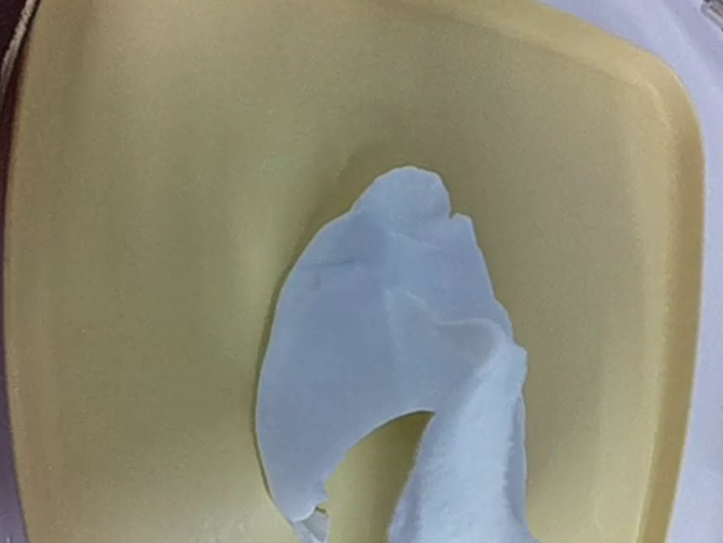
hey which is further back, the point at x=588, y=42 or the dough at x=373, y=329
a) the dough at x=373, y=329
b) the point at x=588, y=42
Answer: b)
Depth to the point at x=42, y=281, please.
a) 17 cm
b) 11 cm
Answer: b)
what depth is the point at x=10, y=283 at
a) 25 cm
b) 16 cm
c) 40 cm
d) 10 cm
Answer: d)
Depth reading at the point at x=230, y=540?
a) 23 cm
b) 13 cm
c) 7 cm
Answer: b)
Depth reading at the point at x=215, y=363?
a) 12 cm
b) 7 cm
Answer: a)
